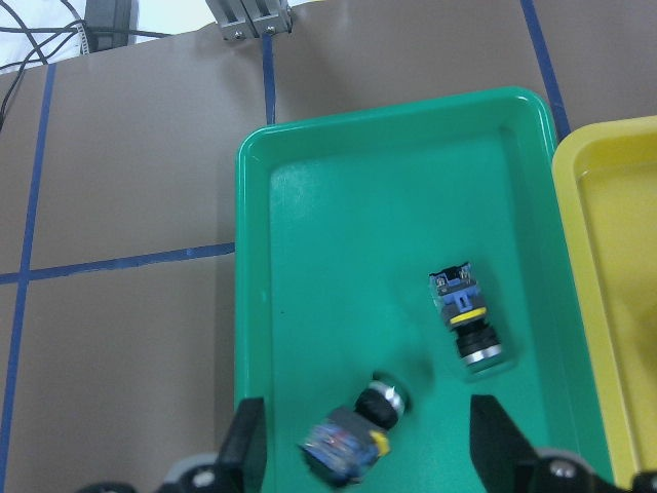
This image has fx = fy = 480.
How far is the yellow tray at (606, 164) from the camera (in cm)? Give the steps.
True size ≈ 21.2 cm
Edge pixels: (605, 123), (605, 429)
Apparent size = 429 - 123 = 306 px
Distance = focal length * true size / apparent size = 480 * 21.2 / 306 = 33.3 cm
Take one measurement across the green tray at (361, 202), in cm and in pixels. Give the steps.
True size ≈ 24.2 cm
Edge pixels: (236, 335), (572, 280)
Apparent size = sqrt((572 - 236)^2 + (335 - 280)^2) = 340 px
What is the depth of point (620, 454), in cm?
28.8
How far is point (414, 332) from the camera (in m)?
0.359
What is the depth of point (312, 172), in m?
0.412
